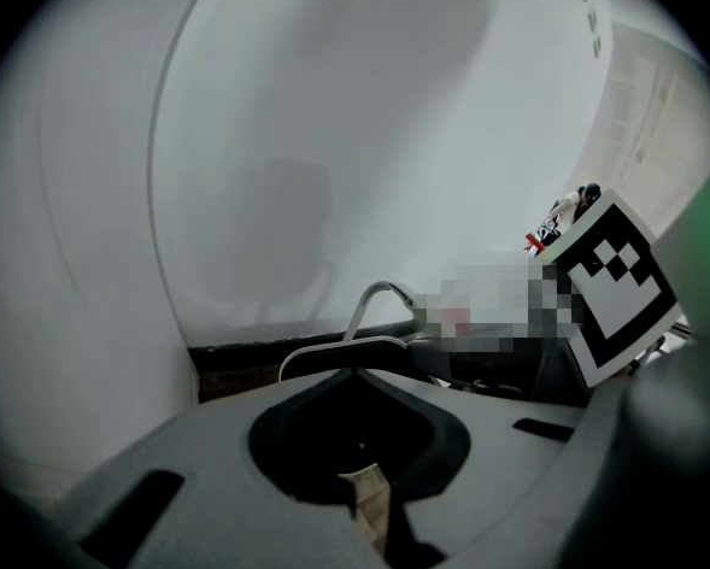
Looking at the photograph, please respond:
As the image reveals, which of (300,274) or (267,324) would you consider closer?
(300,274)

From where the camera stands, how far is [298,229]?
0.206m

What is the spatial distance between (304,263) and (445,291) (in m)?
0.451

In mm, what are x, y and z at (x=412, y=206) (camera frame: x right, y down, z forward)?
(88, -117, 256)

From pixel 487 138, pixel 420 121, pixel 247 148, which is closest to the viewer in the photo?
pixel 247 148

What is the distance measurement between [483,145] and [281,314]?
1.462 ft

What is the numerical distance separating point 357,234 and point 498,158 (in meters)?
0.314

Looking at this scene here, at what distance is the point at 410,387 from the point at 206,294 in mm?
261

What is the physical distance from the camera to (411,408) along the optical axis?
65 millimetres

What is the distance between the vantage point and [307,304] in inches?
12.31

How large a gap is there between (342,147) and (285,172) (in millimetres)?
65

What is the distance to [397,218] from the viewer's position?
0.261m

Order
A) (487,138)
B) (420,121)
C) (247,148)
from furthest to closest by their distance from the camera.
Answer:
(487,138), (420,121), (247,148)

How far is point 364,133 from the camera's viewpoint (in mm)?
156

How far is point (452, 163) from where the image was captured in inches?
8.84

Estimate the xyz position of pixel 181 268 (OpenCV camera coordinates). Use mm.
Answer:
(-204, -18, 164)

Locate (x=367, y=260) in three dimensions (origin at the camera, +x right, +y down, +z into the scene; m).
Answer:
(0.020, -0.039, 0.299)

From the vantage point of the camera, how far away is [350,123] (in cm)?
14.4

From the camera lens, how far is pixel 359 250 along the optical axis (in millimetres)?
274

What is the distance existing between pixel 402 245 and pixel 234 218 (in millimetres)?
255

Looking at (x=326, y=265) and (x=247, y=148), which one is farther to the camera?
(x=326, y=265)

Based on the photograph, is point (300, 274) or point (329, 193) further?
point (300, 274)

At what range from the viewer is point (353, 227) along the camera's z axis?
23.9 centimetres
